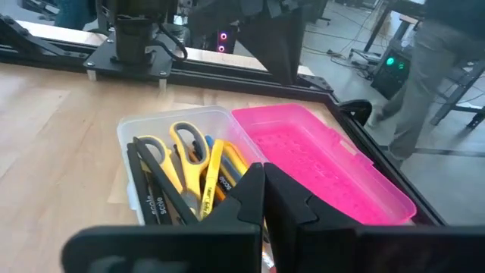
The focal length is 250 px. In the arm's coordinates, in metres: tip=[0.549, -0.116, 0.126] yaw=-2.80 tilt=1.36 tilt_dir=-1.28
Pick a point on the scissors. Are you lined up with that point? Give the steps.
Scissors: pixel (192, 167)
Where the gripper would land if it went straight down: below the image
Offset right in the image ≈ -0.041 m
Offset up in the image ≈ 0.110 m
Image right, in the arm's axes = (cos(yaw), sin(yaw)) = (cos(-2.80), sin(-2.80)) = (-0.942, -0.335)
Image up, in the arm's axes = (-sin(yaw), cos(yaw)) = (0.335, -0.942)
Move = offset right × image right + offset up × image up = -0.041 × (-0.942, -0.335) + 0.110 × (0.335, -0.942) = (0.075, -0.090) m
Target = tip + move = (0.549, -0.116) + (0.075, -0.090) = (0.624, -0.206) m
Length of the move = √(0.075² + (-0.090)²) = 0.117 m
Lined up (within 0.02 m)? 0.117 ≥ 0.02, so no
